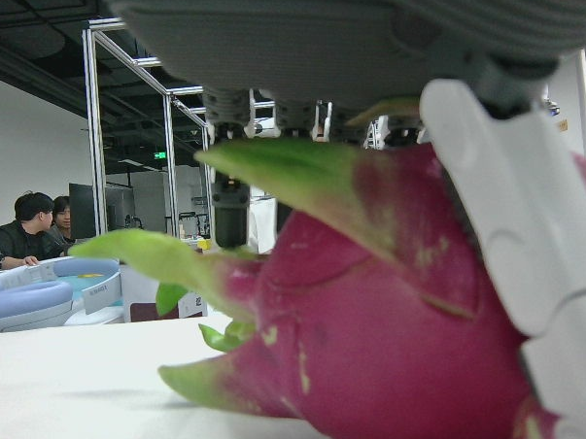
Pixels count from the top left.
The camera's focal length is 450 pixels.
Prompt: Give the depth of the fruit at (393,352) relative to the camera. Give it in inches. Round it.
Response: 4

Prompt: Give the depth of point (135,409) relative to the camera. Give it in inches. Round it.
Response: 8

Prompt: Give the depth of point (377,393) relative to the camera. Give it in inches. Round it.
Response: 4

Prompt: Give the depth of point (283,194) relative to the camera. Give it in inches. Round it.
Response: 4

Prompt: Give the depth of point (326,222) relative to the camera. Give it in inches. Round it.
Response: 4

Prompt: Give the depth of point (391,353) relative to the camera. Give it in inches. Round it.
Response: 4

